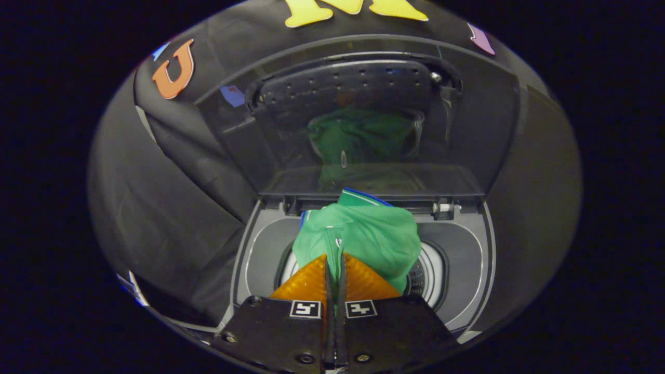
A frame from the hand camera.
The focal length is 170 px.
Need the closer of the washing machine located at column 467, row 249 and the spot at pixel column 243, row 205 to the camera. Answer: The washing machine located at column 467, row 249 is nearer the lens.
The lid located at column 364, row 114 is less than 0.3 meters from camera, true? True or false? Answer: true
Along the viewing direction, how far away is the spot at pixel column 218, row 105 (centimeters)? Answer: Close to 13.2 centimeters.
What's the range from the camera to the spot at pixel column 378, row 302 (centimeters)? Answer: I'd estimate 6.1 centimeters.
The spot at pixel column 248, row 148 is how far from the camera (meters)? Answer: The camera is 0.192 meters from the spot at pixel column 248, row 148.
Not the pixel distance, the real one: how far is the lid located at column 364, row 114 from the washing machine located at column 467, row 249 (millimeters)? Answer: Estimated: 222 millimeters.
